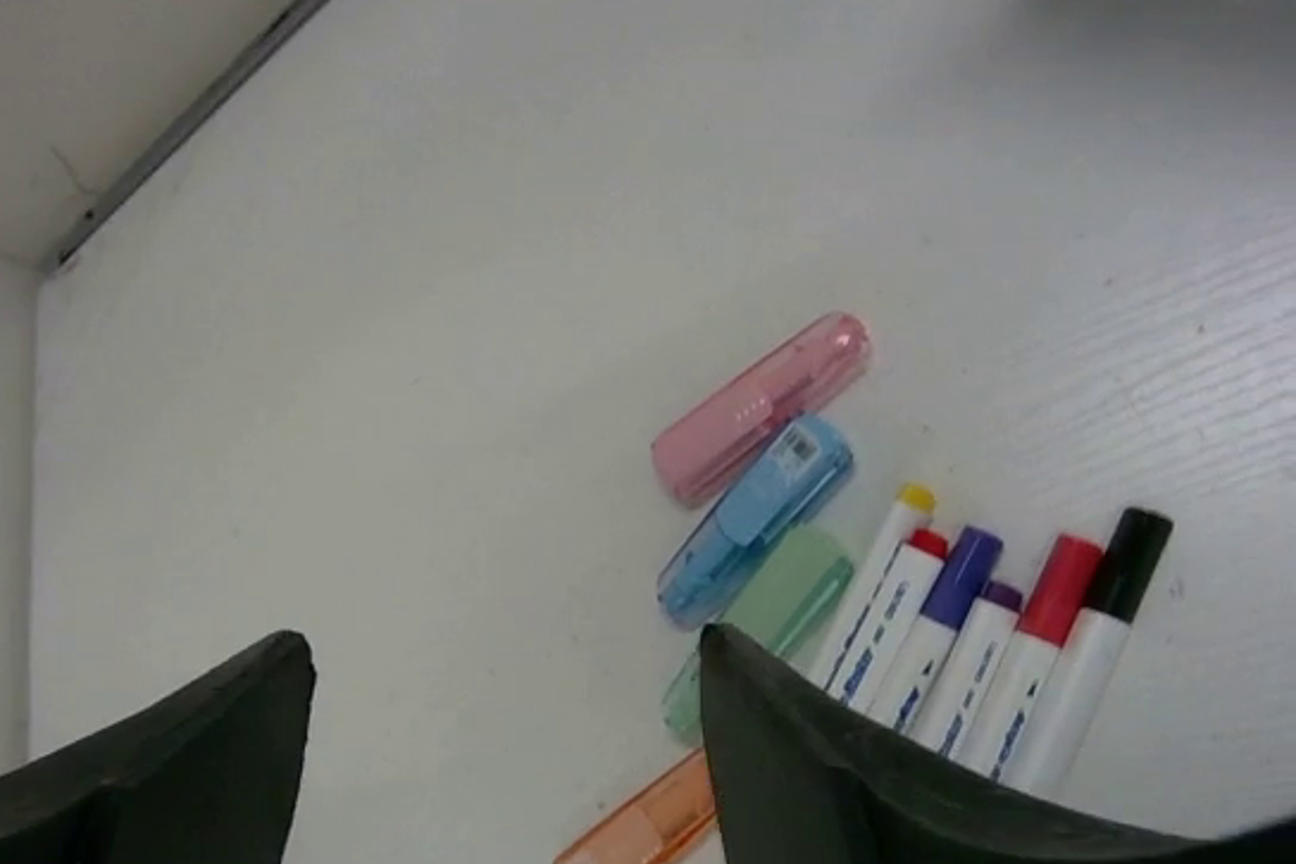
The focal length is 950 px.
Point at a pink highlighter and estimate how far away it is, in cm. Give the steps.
Pixel: (711, 446)
Opposite edges: (662, 481), (866, 332)
Size in the image = √((866 − 662)² + (481 − 332)²) = 253 px
Real size ≈ 8.4 cm
Distance = focal length × real size ÷ size in the image = 950 × 8.4 ÷ 253 = 31.5 cm
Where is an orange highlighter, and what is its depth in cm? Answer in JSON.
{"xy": [646, 834], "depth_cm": 32.0}
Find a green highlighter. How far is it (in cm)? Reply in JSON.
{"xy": [796, 589], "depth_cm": 30.0}
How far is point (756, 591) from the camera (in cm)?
31.0
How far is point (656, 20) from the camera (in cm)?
39.4
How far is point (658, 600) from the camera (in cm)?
34.4
